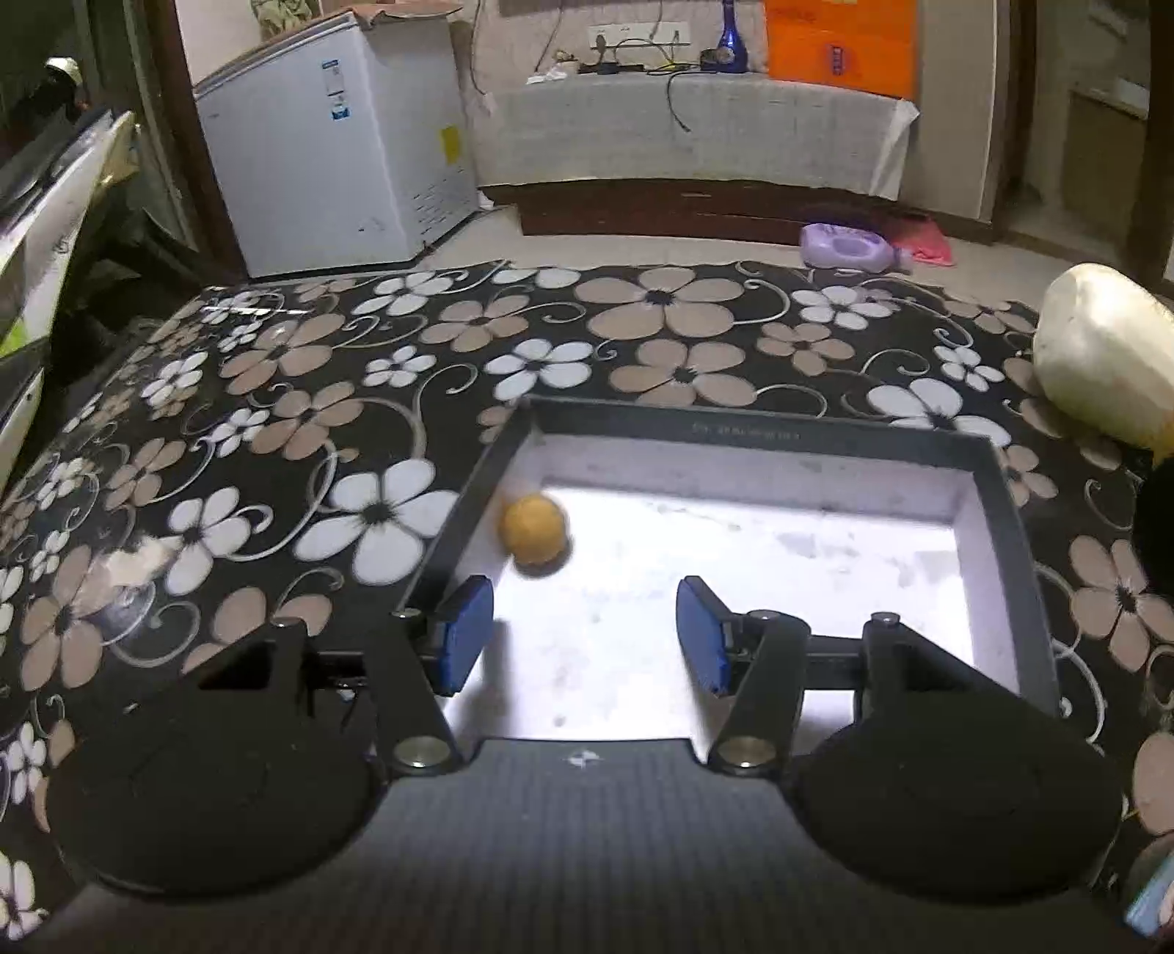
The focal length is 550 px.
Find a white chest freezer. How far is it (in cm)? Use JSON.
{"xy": [336, 137], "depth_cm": 133.0}
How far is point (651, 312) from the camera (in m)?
0.323
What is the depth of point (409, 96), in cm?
139.0
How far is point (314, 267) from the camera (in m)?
1.696
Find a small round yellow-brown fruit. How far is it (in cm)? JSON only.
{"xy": [532, 528], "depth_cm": 18.1}
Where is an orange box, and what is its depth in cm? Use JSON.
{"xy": [858, 44], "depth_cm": 99.0}
